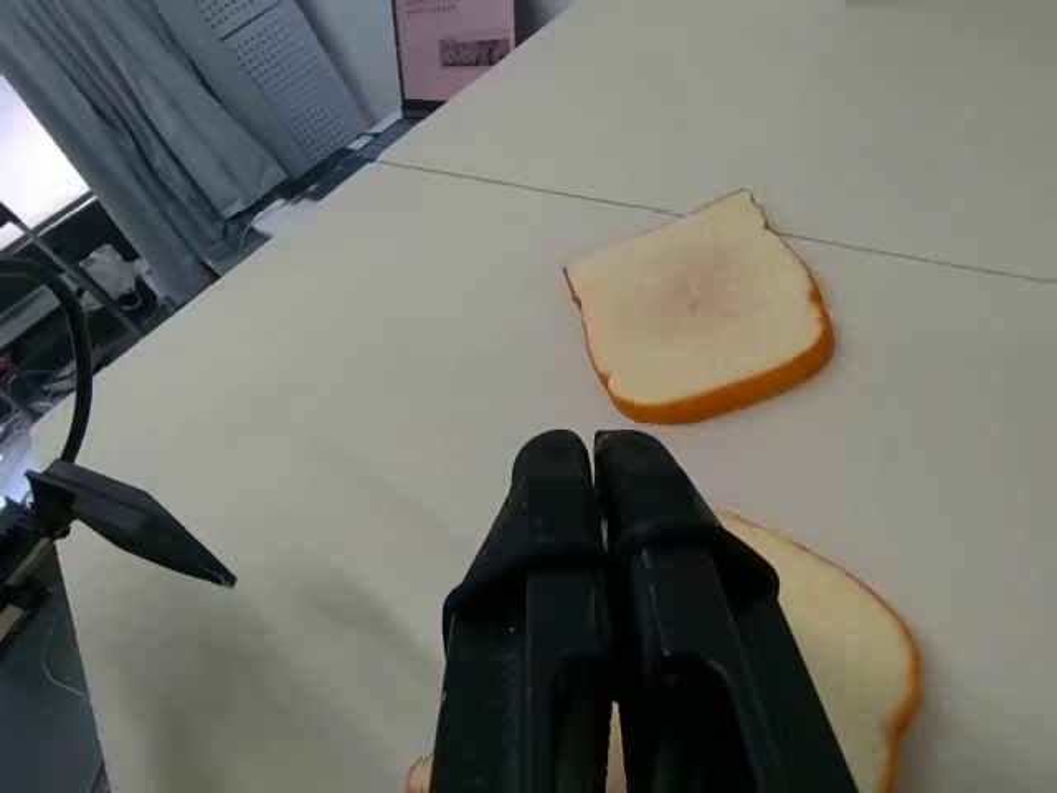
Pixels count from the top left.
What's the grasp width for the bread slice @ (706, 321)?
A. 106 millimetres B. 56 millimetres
A. 106 millimetres
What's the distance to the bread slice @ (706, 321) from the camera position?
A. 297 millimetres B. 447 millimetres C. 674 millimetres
A. 297 millimetres
